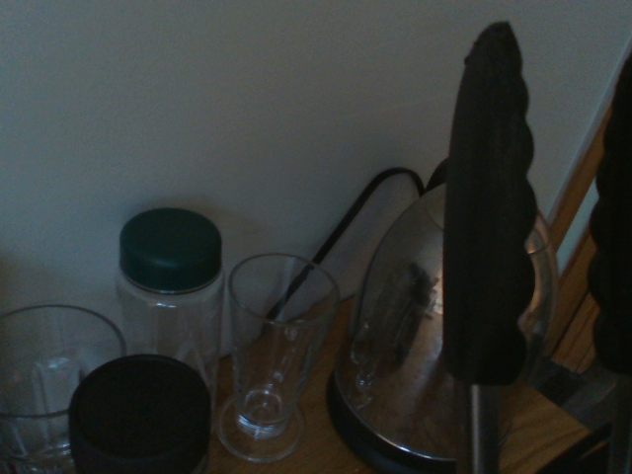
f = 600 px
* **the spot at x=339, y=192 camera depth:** 55.8 cm
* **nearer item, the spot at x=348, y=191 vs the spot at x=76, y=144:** the spot at x=76, y=144
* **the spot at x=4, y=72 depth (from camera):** 32.9 cm
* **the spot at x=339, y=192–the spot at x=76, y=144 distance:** 25.0 cm
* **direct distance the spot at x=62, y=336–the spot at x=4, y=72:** 17.6 cm
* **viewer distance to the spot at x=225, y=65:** 41.0 cm
